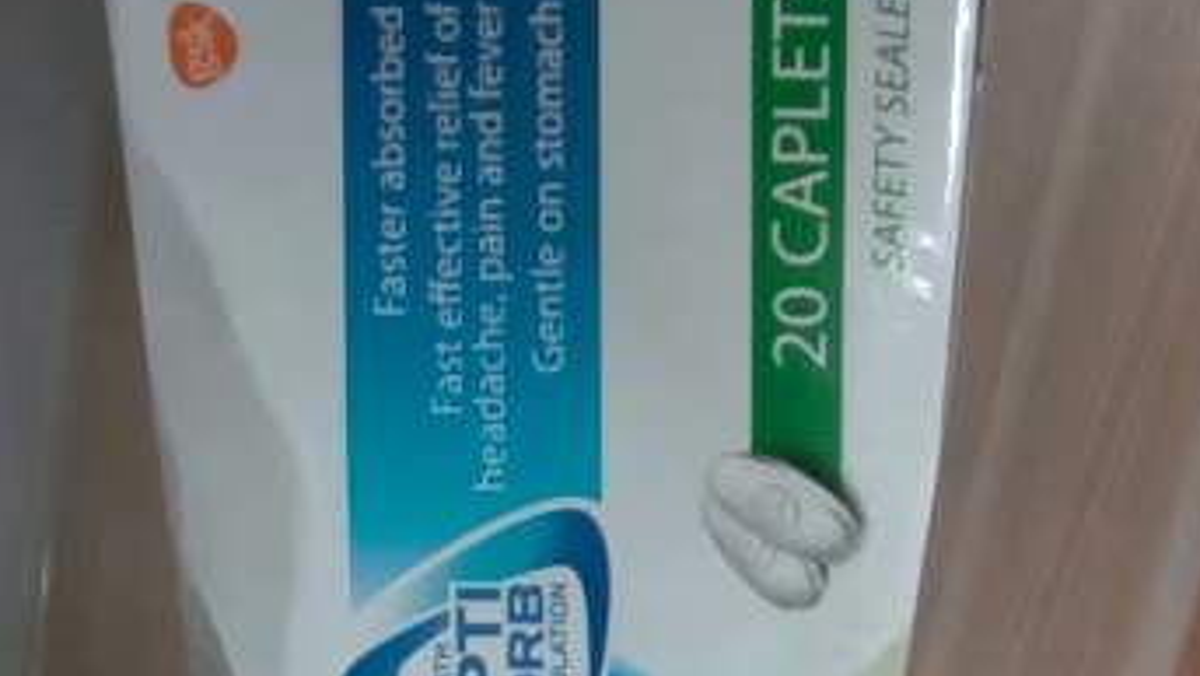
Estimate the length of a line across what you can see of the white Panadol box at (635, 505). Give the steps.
Actual size ≈ 4.5 cm
Opposite edges: (177, 509), (929, 503)
Apparent size = √((929 − 177)² + (509 − 503)²) = 752 px
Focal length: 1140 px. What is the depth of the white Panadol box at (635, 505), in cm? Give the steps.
Distance from the camera = focal length × actual size / apparent size = 1140 × 4.5 / 752 = 6.8 cm
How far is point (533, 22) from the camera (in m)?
0.064
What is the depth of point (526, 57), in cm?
6.4
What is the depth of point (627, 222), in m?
0.064
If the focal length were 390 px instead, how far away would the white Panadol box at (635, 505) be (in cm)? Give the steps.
Distance from the camera = focal length × actual size / apparent size = 390 × 4.5 / 752 = 2.3 cm
